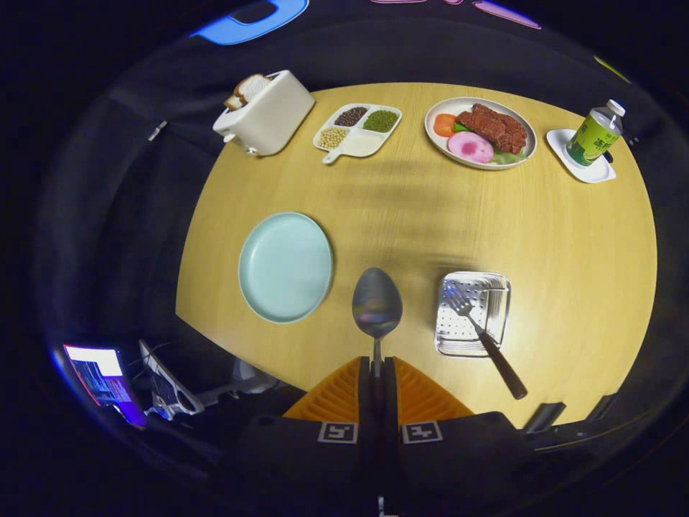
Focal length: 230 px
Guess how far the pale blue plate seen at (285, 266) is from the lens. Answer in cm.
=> ~41.5 centimeters.
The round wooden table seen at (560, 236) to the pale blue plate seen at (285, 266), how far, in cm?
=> ~46.4 centimeters.
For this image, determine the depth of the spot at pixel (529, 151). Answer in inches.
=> ~10.2 inches.
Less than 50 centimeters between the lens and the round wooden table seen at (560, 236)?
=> Yes.
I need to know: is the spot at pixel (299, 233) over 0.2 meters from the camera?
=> Yes.
